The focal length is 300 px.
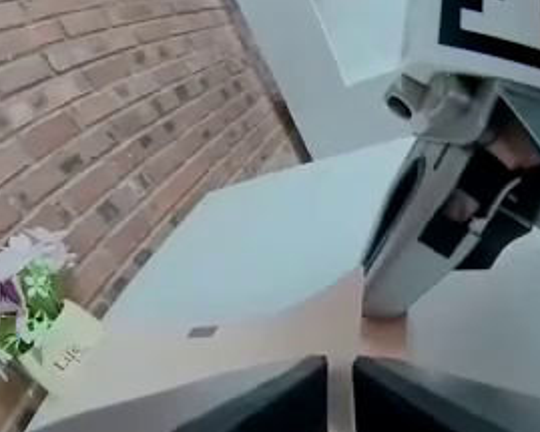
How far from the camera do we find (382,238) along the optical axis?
17.1cm

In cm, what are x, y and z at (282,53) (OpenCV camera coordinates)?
(2.6, -57.0, 99.4)

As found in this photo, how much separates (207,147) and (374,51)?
1.218 metres

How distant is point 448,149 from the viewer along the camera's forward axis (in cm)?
11.6

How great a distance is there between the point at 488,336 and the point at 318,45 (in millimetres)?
1010

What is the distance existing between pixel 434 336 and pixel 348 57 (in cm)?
158.4

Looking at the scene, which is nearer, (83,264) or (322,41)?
(83,264)

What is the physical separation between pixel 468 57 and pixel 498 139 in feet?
0.126

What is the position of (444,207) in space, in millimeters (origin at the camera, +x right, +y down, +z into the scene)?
(77, -4, 120)

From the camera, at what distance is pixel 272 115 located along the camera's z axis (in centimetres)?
114.6

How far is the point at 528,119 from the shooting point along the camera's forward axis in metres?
0.085

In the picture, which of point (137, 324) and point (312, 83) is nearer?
point (137, 324)

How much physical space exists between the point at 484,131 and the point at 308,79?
3.362ft

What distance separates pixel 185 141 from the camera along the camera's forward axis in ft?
2.512

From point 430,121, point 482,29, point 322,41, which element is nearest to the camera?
point 482,29

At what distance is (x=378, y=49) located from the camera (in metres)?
1.483

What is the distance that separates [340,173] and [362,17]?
4.794ft

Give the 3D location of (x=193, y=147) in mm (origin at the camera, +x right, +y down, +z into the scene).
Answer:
(-200, -175, 787)

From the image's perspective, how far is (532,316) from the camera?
157 millimetres

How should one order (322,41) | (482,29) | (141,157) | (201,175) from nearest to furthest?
(482,29) < (141,157) < (201,175) < (322,41)

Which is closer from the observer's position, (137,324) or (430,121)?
(430,121)

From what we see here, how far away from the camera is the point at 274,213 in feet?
1.593

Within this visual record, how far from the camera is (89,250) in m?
0.525
